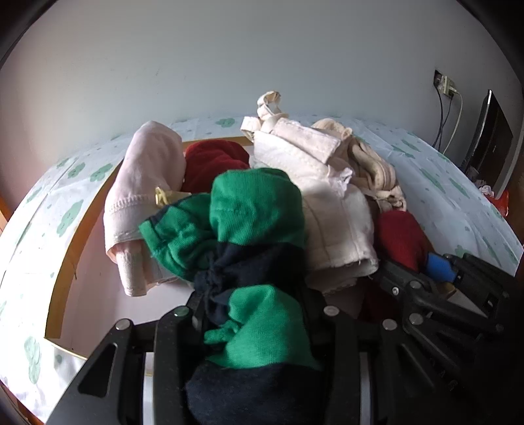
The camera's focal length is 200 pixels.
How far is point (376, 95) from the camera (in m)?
0.43
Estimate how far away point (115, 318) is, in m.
0.11
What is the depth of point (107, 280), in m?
0.13
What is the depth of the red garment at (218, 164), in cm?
16.2
